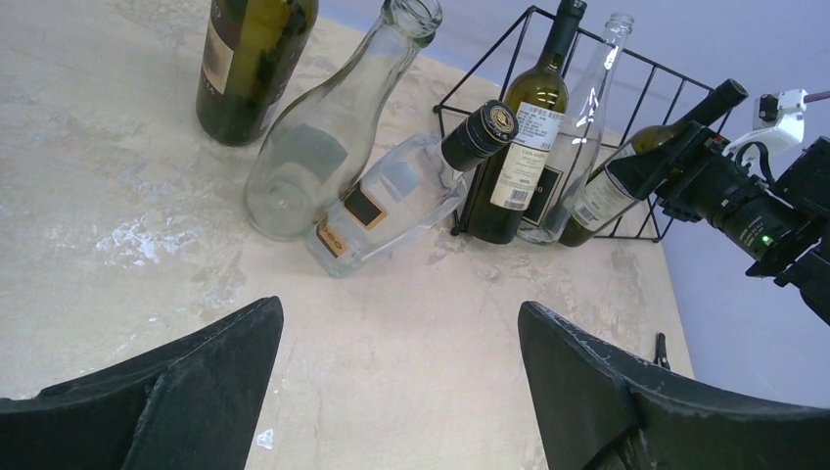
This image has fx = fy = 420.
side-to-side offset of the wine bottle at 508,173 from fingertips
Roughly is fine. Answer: Right 11 centimetres
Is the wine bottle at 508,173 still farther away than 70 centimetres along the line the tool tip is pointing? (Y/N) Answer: N
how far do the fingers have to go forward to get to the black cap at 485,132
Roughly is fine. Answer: About 14 centimetres
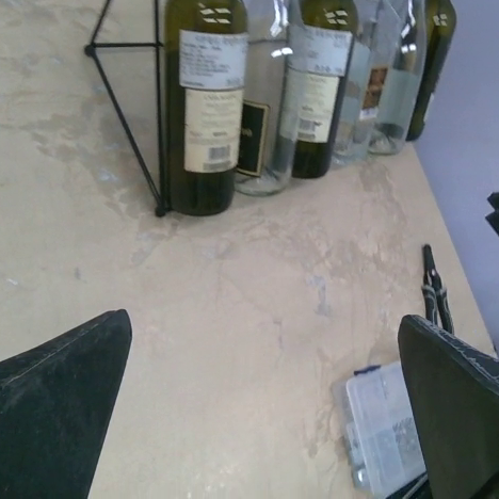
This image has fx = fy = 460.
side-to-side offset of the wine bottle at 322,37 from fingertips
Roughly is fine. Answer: Right 5 centimetres
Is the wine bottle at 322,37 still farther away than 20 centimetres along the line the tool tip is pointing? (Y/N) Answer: Y
